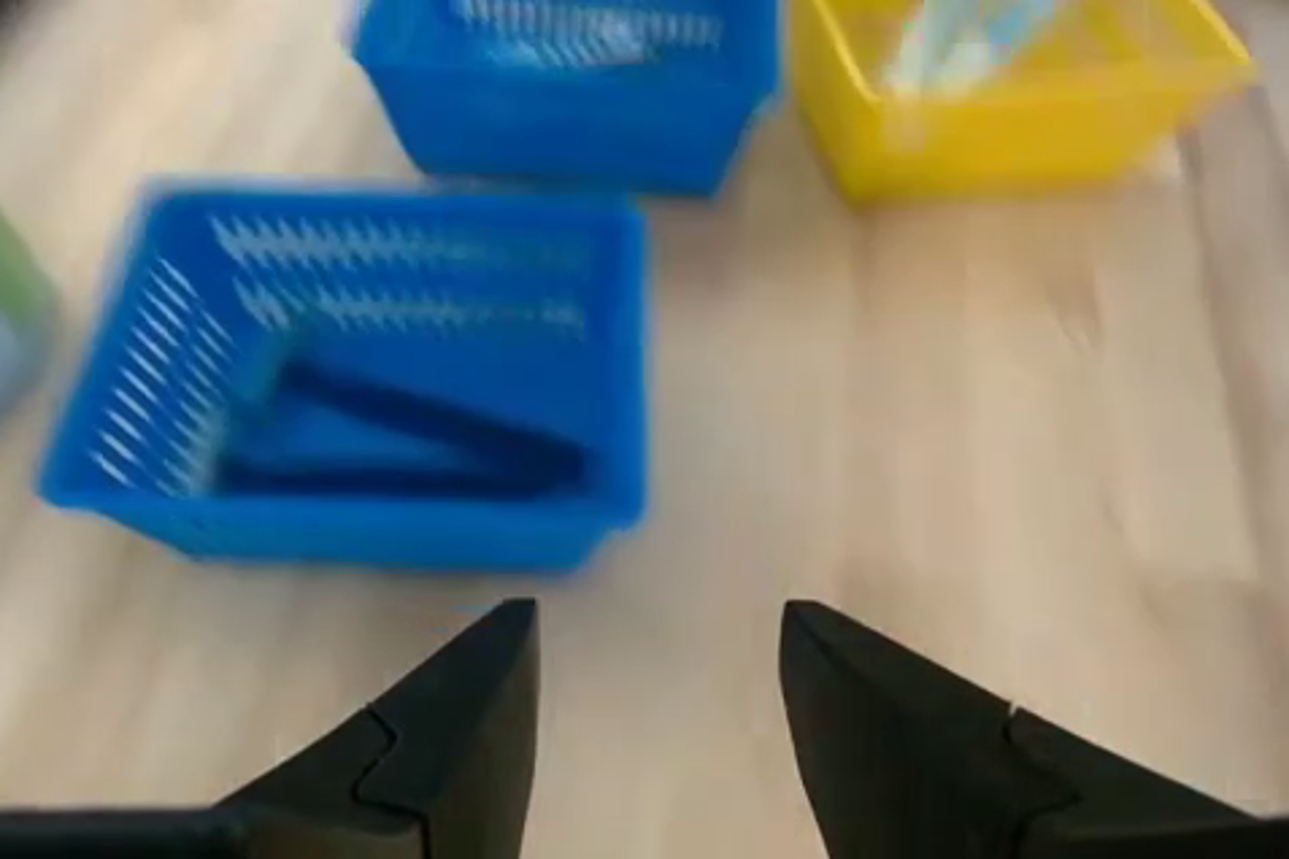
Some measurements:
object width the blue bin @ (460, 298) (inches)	6.0
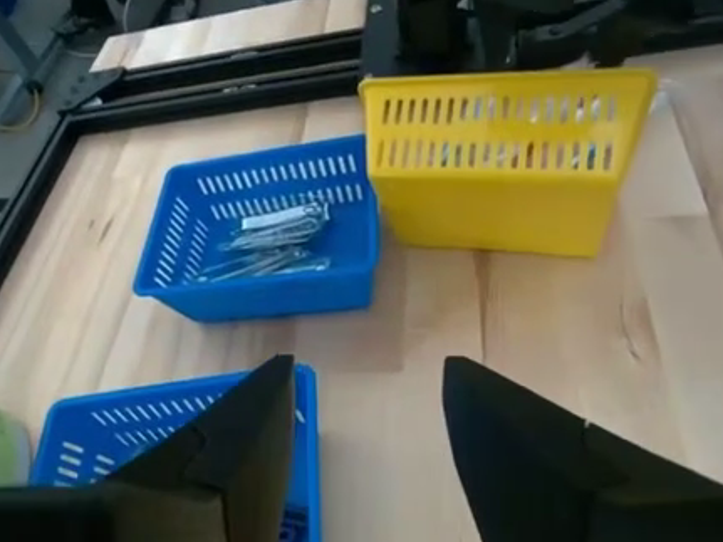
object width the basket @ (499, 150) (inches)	5.3
